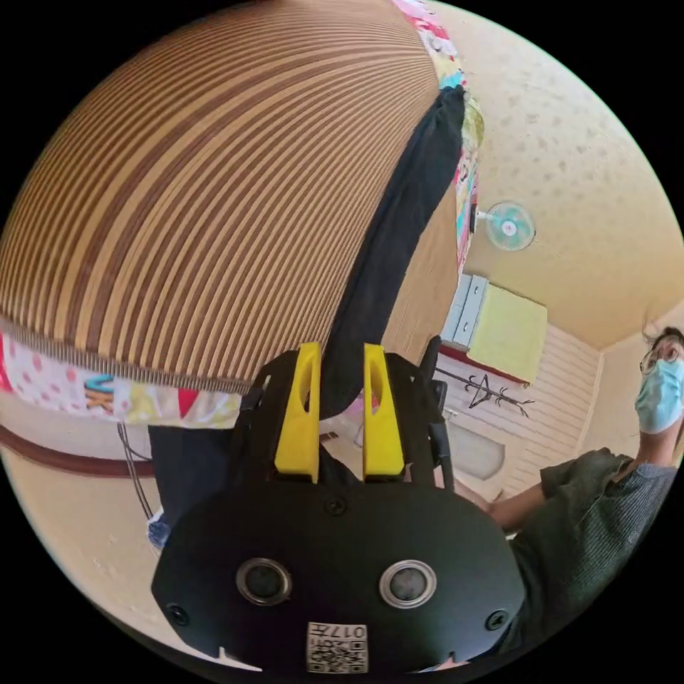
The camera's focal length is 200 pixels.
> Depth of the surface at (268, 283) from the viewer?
8.7 in
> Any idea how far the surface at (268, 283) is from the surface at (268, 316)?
1.7 in
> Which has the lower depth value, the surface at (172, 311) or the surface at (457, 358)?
the surface at (172, 311)
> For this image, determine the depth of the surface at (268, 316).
9.4 in
